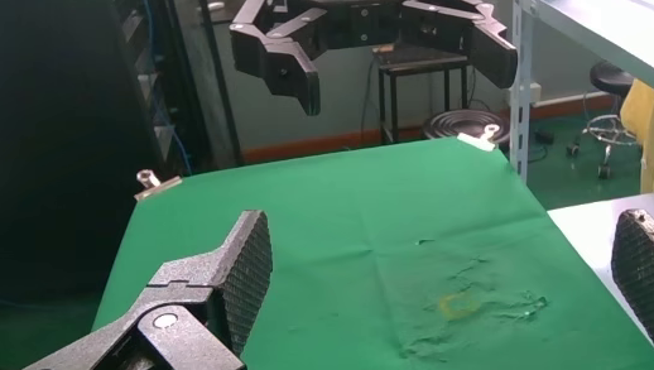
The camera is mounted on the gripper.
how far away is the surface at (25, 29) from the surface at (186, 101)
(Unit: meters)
approx. 0.74 metres

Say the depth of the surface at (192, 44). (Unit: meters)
approx. 2.16 metres

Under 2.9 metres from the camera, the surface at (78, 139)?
yes

